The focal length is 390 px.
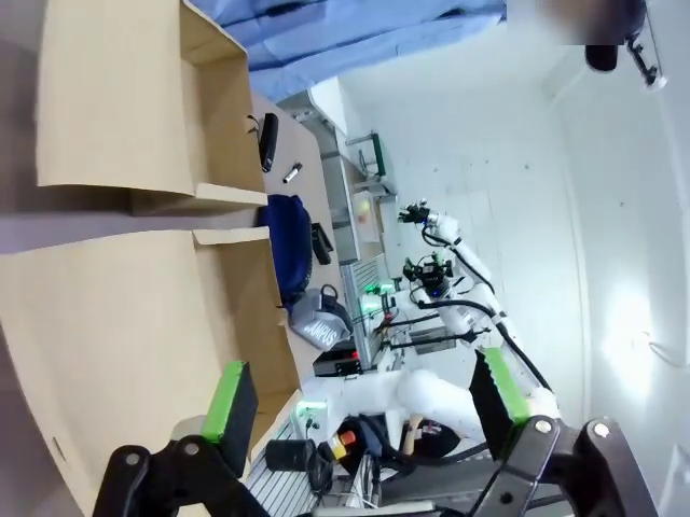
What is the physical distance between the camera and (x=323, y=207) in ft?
3.708

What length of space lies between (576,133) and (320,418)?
308.6cm

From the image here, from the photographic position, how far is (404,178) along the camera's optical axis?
365.3 cm

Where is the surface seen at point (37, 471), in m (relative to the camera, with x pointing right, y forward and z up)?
(-0.237, 0.201, -0.159)

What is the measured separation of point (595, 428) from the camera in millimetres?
82

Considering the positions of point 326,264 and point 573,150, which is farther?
point 573,150

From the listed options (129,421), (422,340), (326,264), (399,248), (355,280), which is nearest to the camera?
(129,421)

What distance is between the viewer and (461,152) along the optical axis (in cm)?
345.4

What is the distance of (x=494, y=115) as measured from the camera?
3322 mm

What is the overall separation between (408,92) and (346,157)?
1804 millimetres

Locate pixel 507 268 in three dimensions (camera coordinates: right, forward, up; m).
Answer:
(1.501, 3.410, -0.041)

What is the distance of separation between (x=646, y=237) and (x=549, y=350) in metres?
1.617

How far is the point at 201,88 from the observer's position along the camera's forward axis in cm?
52.7

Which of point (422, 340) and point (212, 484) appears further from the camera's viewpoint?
point (422, 340)

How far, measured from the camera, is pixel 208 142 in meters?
0.538

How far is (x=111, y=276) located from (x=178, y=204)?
0.159m

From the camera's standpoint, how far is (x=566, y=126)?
2920mm

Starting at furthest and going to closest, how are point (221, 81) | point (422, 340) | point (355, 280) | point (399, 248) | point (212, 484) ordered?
point (399, 248) > point (422, 340) > point (355, 280) > point (221, 81) > point (212, 484)

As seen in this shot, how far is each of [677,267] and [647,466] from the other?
5.203ft

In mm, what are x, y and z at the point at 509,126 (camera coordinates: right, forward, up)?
(1537, 3284, 1288)

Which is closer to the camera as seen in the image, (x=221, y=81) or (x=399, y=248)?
(x=221, y=81)

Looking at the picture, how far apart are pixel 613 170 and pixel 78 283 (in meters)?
3.077

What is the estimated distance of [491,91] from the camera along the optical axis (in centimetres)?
330.7
